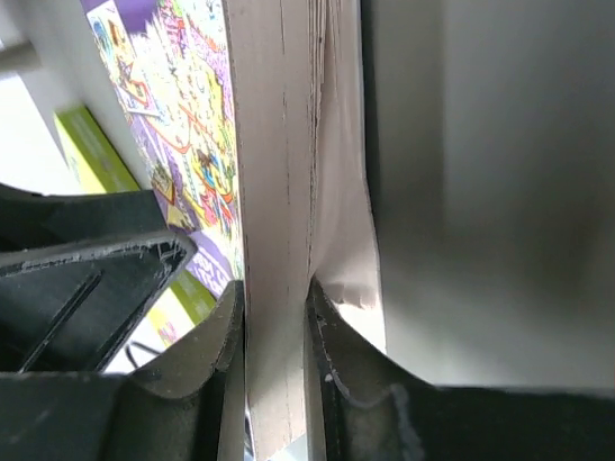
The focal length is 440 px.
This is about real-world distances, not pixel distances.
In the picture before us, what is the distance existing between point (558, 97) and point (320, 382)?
6.1cm

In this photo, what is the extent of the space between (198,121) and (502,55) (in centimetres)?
8.5

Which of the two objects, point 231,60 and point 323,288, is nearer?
point 231,60

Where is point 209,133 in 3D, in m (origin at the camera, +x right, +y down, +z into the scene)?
(-0.029, -0.028, 0.127)

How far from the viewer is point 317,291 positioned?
0.427 ft

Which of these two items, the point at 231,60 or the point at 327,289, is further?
the point at 327,289

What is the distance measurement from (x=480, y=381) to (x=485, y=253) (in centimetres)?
4.6

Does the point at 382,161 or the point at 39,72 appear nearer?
the point at 382,161

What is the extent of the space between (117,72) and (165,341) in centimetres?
30.2

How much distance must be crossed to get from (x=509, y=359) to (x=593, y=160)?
0.059 m

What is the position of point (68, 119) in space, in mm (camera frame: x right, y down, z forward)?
(-183, -84, 326)

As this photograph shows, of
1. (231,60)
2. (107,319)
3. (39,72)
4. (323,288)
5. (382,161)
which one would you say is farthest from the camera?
(39,72)

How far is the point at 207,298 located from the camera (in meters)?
0.309

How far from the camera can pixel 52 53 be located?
33.4 centimetres

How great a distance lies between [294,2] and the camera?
0.089 metres

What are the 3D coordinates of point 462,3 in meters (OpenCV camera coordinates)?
(0.027, -0.039, 0.077)

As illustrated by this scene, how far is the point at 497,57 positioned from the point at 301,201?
0.186 feet

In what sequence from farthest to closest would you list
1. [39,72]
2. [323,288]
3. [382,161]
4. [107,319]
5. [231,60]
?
[39,72]
[107,319]
[323,288]
[382,161]
[231,60]

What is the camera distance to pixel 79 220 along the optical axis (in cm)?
22.4

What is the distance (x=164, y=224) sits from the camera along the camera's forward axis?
0.755ft

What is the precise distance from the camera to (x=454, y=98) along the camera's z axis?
0.088m

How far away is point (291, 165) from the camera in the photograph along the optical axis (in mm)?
108

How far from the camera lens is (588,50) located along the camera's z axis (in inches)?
2.62
